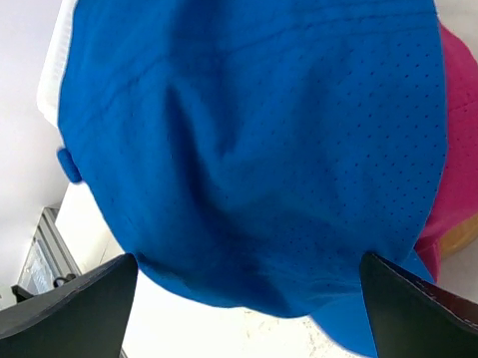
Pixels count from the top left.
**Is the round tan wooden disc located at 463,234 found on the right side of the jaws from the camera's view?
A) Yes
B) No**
A)

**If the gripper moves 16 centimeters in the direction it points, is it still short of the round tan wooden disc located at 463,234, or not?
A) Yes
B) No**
B)

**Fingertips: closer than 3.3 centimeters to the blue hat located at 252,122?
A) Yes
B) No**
B)

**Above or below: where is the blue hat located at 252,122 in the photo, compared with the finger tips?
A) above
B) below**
A)

